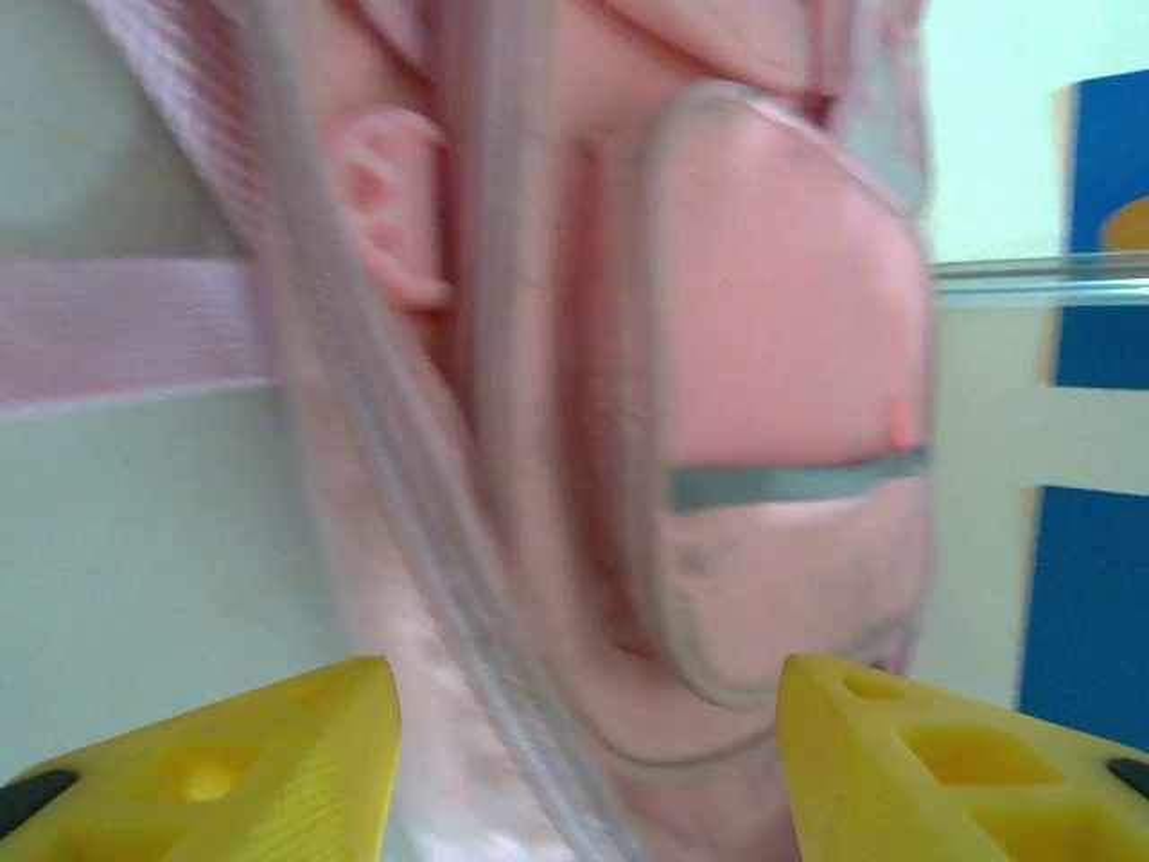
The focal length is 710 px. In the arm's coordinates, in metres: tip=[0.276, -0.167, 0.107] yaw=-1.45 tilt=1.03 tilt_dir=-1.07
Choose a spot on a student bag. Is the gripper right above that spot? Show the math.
Student bag: at (772, 413)
Spot straight below the gripper: (217, 576)
Gap right in the image ≈ 0.108 m
Gap up in the image ≈ 0.026 m
Image right, in the arm's axes = (cos(yaw), sin(yaw)) = (cos(-1.45), sin(-1.45)) = (0.121, -0.993)
Image up, in the arm's axes = (-sin(yaw), cos(yaw)) = (0.993, 0.121)
Move = gap right * image right + gap up * image up = 0.108 * (0.121, -0.993) + 0.026 * (0.993, 0.121) = (0.039, -0.104) m
Goal = tip + move = (0.276, -0.167) + (0.039, -0.104) = (0.315, -0.271) m
Length of the move = sqrt(0.039^2 + (-0.104)^2) = 0.111 m
Lined up (within 0.02 m)? 0.111 >= 0.02, so no
